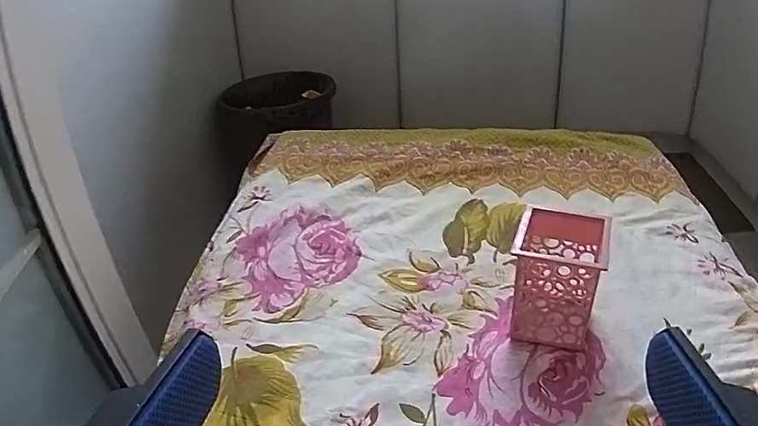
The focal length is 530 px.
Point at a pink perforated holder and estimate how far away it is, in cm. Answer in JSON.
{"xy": [561, 299], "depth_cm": 42.2}
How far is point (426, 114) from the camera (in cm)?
132.7
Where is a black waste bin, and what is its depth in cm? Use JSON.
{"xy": [240, 119], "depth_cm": 99.9}
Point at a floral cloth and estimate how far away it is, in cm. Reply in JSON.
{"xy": [353, 303], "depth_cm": 50.3}
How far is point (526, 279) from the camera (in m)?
0.422
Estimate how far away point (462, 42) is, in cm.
123.5
